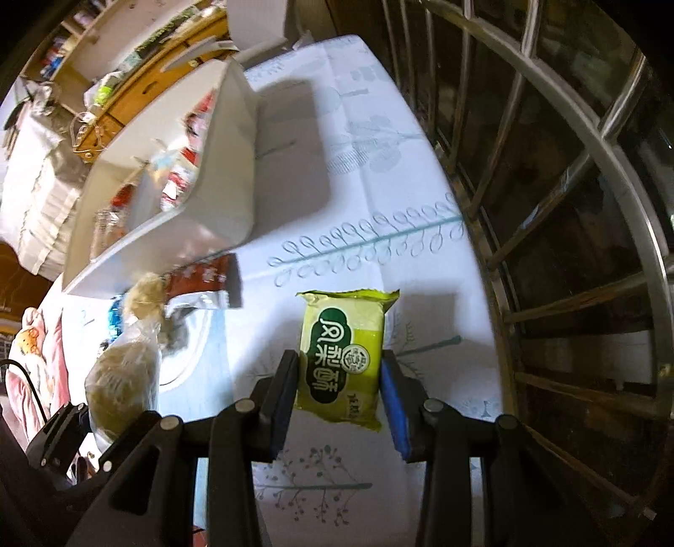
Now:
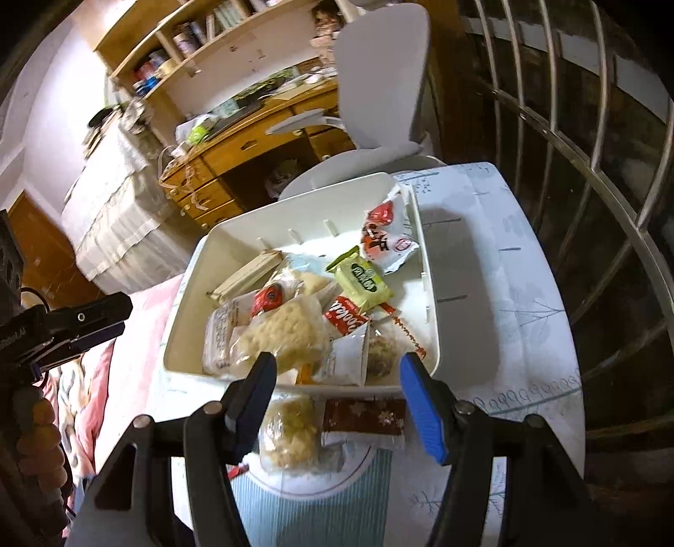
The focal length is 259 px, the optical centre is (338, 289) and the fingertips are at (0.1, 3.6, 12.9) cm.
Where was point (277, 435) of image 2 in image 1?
[132, 317]
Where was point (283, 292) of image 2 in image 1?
[133, 189]
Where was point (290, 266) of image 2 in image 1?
[152, 170]
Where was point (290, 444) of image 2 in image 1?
[141, 320]
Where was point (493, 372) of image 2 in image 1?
[322, 204]
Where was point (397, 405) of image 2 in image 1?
[220, 262]
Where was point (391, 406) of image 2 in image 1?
[215, 263]
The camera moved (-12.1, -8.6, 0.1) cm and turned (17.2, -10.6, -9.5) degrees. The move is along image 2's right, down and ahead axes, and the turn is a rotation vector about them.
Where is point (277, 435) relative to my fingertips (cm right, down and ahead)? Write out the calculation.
Same point in image 1: (132, 317)
Lens distortion: too large to triangulate
Depth by eye ≈ 22.8 cm
Right of the camera ≈ -6.1 cm
Down from the camera ≈ 14.8 cm
Offset = (right, down, depth) - fingertips = (-6.1, 14.8, 22.8) - (0.1, 3.6, 12.9) = (-6.2, 11.2, 9.9) cm
Between the fingers? no
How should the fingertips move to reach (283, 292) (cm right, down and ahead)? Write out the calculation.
Same point in image 1: (133, 189)
Lens distortion: too large to triangulate
Depth by eye ≈ 29.7 cm
Right of the camera = (x - centre x) × depth / focal length = (283 - 338) × 29.7 / 259 = -6.3 cm
Down from the camera = (y - centre y) × depth / focal length = (292 - 289) × 29.7 / 259 = 0.3 cm
Offset = (right, down, depth) - fingertips = (-6.3, 0.3, 29.7) - (0.1, 3.6, 12.9) = (-6.4, -3.3, 16.8) cm
Between the fingers? no
